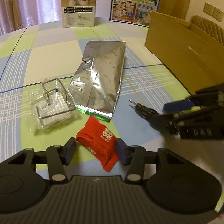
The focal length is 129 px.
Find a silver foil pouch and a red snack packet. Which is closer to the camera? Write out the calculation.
Silver foil pouch: pixel (100, 79), depth ~ 20.2 cm
Red snack packet: pixel (99, 146), depth ~ 14.4 cm
Comparison: 14.4 < 20.2
Answer: red snack packet
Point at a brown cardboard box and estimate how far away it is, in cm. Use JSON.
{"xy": [185, 52], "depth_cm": 22.1}
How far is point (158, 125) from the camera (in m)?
0.17
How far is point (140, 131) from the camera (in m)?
0.19
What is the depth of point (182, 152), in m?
0.17
